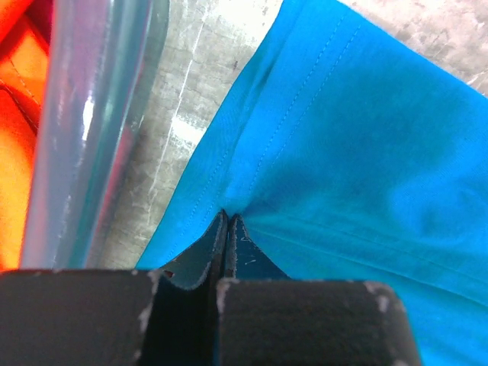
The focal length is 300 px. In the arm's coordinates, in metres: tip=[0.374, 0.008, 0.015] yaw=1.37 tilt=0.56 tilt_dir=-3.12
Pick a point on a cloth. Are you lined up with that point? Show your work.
Cloth: at (345, 146)
Going straight down, the gripper lands at: (231, 218)
Gap right in the picture ≈ 0.050 m
Gap up in the picture ≈ 0.040 m
Picture right, in the arm's axes = (cos(yaw), sin(yaw)) = (cos(1.37), sin(1.37)) = (0.199, 0.980)
Picture up, in the arm's axes = (-sin(yaw), cos(yaw)) = (-0.980, 0.199)
Move = gap right · picture right + gap up · picture up = 0.050 · (0.199, 0.980) + 0.040 · (-0.980, 0.199) = (-0.029, 0.057) m
Target = tip + move = (0.374, 0.008) + (-0.029, 0.057) = (0.345, 0.065) m
Length of the move = √((-0.029)² + 0.057²) = 0.064 m
Lined up (within 0.02 m)? 0.064 ≥ 0.02, so no
